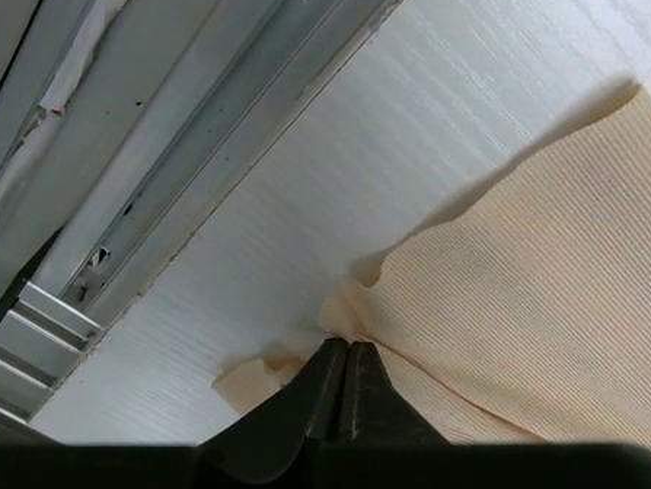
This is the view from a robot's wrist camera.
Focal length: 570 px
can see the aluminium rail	yes
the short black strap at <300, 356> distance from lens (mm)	not in this picture
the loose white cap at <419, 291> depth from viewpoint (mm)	not in the image
